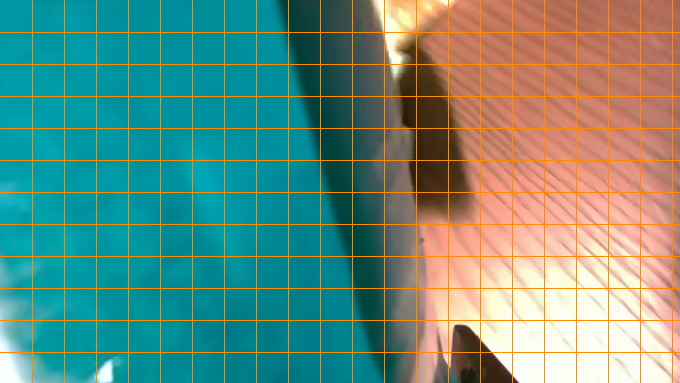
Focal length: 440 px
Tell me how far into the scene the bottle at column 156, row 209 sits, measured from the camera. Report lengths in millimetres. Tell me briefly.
The camera is 48 mm from the bottle at column 156, row 209.
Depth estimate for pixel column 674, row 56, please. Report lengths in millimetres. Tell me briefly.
Approximately 116 mm.
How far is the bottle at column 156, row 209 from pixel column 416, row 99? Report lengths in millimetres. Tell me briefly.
Roughly 162 mm in a straight line.
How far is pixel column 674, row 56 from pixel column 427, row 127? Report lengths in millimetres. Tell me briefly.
Estimated: 90 mm.
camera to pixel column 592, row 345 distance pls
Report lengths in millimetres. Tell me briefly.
Roughly 130 mm.
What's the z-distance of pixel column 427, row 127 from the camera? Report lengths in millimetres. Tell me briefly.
The depth is 189 mm.
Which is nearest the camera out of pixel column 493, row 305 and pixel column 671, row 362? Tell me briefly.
Pixel column 671, row 362 is closer.
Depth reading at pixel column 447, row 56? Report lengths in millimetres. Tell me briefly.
I'd estimate 182 mm.
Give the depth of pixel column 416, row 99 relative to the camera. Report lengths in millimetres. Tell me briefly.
Somewhere near 195 mm.
